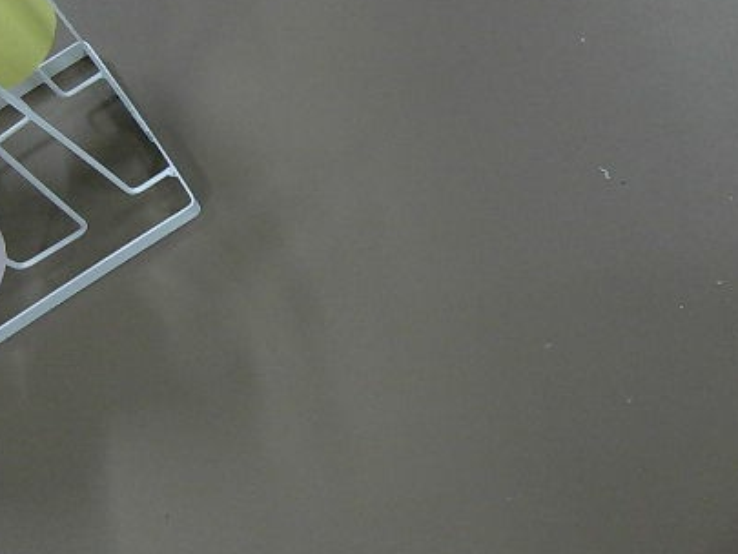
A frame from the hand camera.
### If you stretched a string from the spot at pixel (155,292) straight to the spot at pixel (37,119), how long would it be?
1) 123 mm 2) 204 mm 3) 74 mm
1)

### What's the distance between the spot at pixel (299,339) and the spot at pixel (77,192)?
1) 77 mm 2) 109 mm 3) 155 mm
3)

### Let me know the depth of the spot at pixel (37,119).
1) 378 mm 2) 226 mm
1)

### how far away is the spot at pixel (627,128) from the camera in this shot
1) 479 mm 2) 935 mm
1)

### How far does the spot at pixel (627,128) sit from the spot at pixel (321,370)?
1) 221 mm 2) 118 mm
1)

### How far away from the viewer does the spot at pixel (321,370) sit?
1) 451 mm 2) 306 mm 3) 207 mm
1)

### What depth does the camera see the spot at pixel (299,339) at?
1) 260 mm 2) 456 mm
2)

